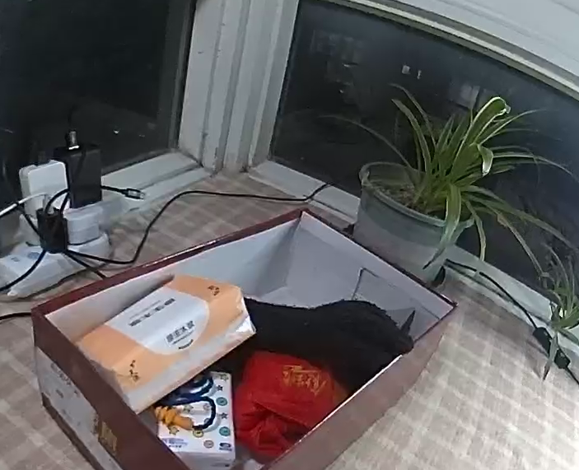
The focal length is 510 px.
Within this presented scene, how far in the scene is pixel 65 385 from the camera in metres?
0.30

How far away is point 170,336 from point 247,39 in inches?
21.82

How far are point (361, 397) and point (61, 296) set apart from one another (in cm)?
21.2

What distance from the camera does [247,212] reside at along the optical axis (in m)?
0.71

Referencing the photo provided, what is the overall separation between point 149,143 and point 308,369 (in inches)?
19.48

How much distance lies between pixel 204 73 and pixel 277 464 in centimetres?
62.2

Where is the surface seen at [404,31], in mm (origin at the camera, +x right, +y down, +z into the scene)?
(172, -293, 671)

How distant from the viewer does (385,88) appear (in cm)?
71.8

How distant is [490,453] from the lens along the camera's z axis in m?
0.43

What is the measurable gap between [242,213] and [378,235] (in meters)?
0.20

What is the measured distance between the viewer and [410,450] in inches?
16.22

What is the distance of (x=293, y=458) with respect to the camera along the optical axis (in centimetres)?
26.7

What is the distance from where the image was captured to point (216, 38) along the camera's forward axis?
0.70m

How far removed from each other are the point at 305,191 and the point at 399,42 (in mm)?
282

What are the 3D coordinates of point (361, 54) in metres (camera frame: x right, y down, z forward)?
(0.115, -0.269, 0.717)

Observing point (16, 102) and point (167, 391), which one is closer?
point (167, 391)

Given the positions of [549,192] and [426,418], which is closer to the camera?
[426,418]

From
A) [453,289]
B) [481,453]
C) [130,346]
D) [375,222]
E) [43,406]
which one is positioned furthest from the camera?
[453,289]

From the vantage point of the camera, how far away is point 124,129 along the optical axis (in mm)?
673

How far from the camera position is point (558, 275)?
61.5cm

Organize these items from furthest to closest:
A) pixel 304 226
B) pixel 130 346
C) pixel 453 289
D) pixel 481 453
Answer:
pixel 453 289, pixel 304 226, pixel 481 453, pixel 130 346

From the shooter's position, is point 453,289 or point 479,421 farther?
point 453,289

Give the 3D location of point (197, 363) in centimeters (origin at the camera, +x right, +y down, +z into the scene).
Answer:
(-5.9, 8.2, 31.3)
